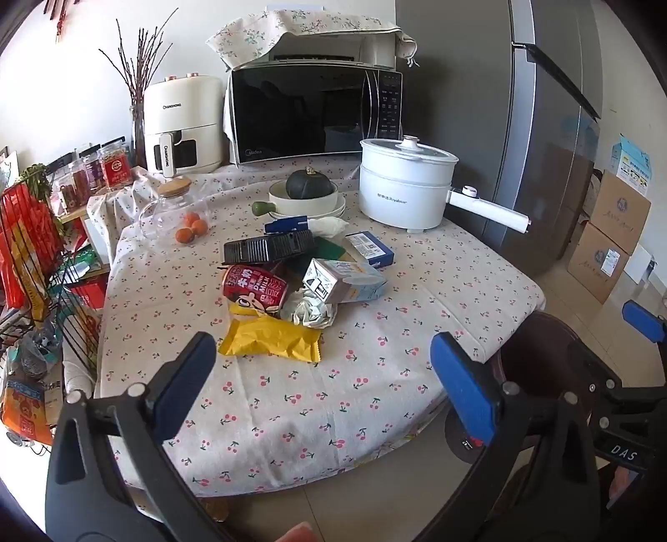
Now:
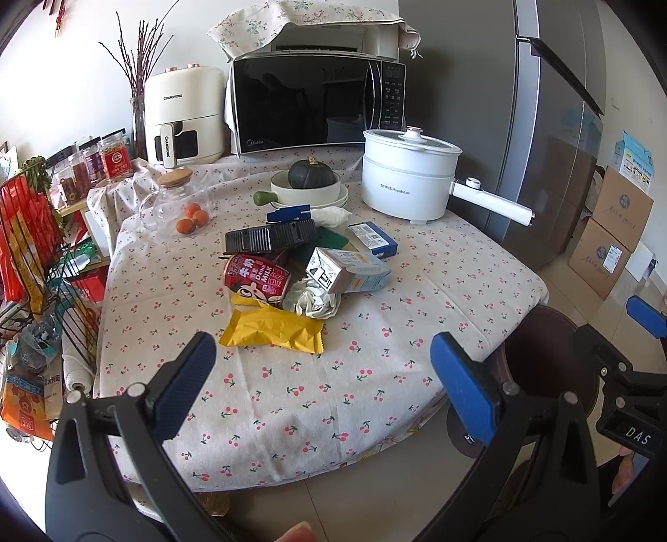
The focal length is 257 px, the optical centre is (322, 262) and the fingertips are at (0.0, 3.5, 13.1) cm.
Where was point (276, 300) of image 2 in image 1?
[273, 310]
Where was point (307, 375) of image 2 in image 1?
[304, 384]
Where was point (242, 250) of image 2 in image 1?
[241, 261]
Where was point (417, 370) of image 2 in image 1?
[413, 378]
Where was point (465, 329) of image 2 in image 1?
[460, 338]
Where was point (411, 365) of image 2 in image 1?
[406, 374]
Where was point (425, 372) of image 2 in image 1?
[421, 379]
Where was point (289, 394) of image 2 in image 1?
[286, 401]
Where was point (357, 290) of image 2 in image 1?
[353, 300]
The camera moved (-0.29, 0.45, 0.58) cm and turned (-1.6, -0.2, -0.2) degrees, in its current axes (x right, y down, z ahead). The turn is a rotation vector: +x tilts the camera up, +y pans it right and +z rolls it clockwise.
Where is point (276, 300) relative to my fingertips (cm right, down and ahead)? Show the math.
Same point in image 1: (273, 310)
Lens distortion: small
Corrected for the turn = (273, 310) rotated by (1.6, 0.2, 0.2) degrees = (274, 302)
Shift in x = 274 - 276 = -2 px, too small to triangulate
Estimated depth ≈ 32.7 cm
Right of the camera ≈ -6.0 cm
Down from the camera ≈ 4.9 cm
Offset = (right, down, depth) - fingertips = (-6.0, 4.9, 32.7) - (0.0, 3.5, 13.1) = (-6.0, 1.4, 19.6) cm
Between the fingers? no
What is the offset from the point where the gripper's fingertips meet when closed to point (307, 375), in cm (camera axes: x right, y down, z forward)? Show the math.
Same point in image 1: (304, 384)
Lens distortion: small
Corrected for the turn = (304, 384) rotated by (1.6, 0.2, 0.2) degrees = (305, 375)
Shift in x = 305 - 307 = -2 px, too small to triangulate
Estimated depth ≈ 26.8 cm
Right of the camera ≈ -1.7 cm
Down from the camera ≈ 12.7 cm
Offset = (right, down, depth) - fingertips = (-1.7, 12.7, 26.8) - (0.0, 3.5, 13.1) = (-1.7, 9.2, 13.7) cm
Between the fingers? no
